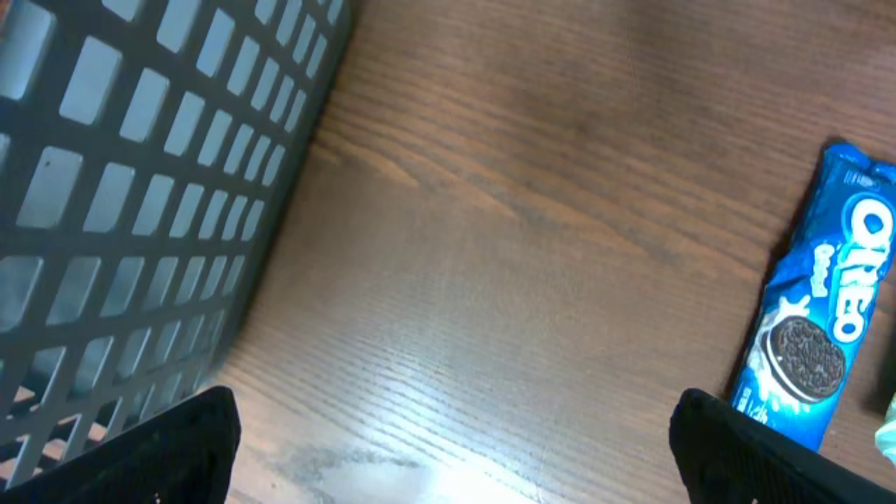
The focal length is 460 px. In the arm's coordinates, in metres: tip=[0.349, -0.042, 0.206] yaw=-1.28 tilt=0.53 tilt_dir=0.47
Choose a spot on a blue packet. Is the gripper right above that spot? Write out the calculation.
Blue packet: pixel (816, 308)
Going straight down, the gripper lands at: (481, 321)
Gap right in the picture ≈ 0.195 m
Gap up in the picture ≈ 0.013 m
Picture right, in the arm's axes = (cos(yaw), sin(yaw)) = (cos(-1.28), sin(-1.28)) = (0.287, -0.958)
Picture up, in the arm's axes = (-sin(yaw), cos(yaw)) = (0.958, 0.287)
Move = gap right * picture right + gap up * picture up = 0.195 * (0.287, -0.958) + 0.013 * (0.958, 0.287) = (0.068, -0.183) m
Goal = tip + move = (0.349, -0.042) + (0.068, -0.183) = (0.417, -0.225) m
Distance to move = sqrt(0.068^2 + (-0.183)^2) = 0.195 m
Lined up (within 0.02 m)? 0.195 >= 0.02, so no
